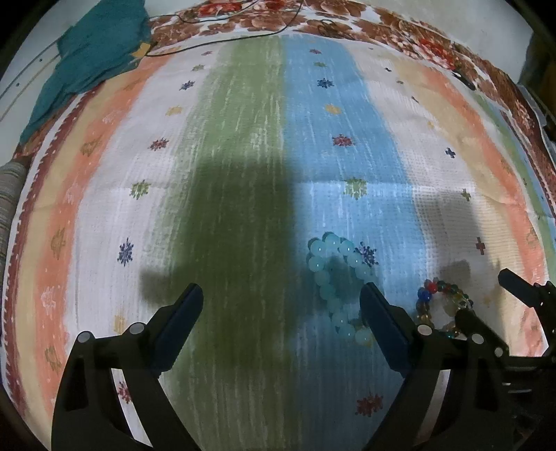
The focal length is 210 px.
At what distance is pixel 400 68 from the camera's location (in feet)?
0.947

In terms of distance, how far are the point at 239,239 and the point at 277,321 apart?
0.209 ft

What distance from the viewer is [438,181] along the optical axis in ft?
0.582

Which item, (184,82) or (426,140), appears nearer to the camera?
(426,140)

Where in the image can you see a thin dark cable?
[228,40]

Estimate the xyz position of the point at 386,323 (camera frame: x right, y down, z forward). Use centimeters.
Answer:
(4.6, 4.2, 7.9)

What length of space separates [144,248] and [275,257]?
10.4 centimetres

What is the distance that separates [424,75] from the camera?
0.292 metres

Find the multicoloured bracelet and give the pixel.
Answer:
[428,294]

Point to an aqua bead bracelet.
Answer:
[318,265]

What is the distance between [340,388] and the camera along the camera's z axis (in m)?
0.114

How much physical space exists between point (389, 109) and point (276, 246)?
22.8 cm

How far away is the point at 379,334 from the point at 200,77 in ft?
1.145

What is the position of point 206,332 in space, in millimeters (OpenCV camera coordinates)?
(-50, 69, 124)

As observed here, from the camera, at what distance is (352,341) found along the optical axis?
0.128 m

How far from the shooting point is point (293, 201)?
0.167 meters

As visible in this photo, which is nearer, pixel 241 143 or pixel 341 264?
pixel 341 264

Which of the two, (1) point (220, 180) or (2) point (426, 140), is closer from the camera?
(1) point (220, 180)

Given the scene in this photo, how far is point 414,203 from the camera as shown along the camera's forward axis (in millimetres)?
168

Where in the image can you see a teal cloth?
[90,58]

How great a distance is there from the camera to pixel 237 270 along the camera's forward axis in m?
0.144

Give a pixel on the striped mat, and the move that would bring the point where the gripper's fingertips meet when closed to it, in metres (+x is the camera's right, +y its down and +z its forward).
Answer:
[243,173], offset (-0.033, -0.082, 0.044)
